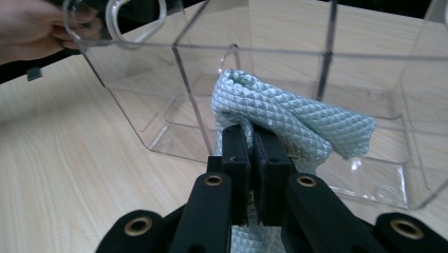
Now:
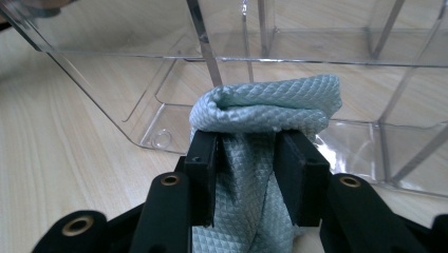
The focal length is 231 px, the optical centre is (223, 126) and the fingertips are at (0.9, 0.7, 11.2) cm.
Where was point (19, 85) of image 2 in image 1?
[28, 129]
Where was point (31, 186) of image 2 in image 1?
[44, 210]
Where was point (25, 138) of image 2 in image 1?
[37, 173]
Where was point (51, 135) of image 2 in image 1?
[58, 169]
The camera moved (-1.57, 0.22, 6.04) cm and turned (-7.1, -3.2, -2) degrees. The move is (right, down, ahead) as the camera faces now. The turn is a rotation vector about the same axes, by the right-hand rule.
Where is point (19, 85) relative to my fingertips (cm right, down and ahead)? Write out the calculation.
Match in image 1: (28, 129)
Lens distortion: small
With the camera's turn undone = (28, 129) rotated by (7.1, 3.2, 2) degrees = (48, 94)
Parallax in x = 48 - 19 = 29 px
Pixels from centre = 48 - 223 = -175 px
Depth = (focal length * move right - pixels from centre * move ahead) / parallax = (231 * (-1.57) - (-175) * 6.04) / 29 = (-362.67 - (-1057)) / 29 = 694.33 / 29 = 23.9 cm
Right of the camera: about -21.4 cm
Down from the camera: about -4.3 cm
From the fingertips = (right, down, depth) - fingertips = (-21.4, -4.3, 23.9) - (0.9, 0.7, 11.2) = (-22.3, -5.0, 12.7) cm
Is that point where the fingertips would close? no
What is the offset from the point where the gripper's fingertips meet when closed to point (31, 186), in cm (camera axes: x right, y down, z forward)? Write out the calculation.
Match in image 1: (44, 210)
Lens distortion: small
With the camera's turn undone = (44, 210) rotated by (7.1, 3.2, 2) degrees = (67, 171)
Parallax in x = 67 - 31 = 36 px
Pixels from centre = 67 - 223 = -156 px
Depth = (focal length * move right - pixels from centre * move ahead) / parallax = (231 * (-1.57) - (-156) * 6.04) / 36 = (-362.67 - (-942.24)) / 36 = 579.57 / 36 = 16.1 cm
Right of the camera: about -13.6 cm
Down from the camera: about 4.2 cm
From the fingertips = (right, down, depth) - fingertips = (-13.6, 4.2, 16.1) - (0.9, 0.7, 11.2) = (-14.5, 3.5, 4.9) cm
Is that point where the fingertips would close? no
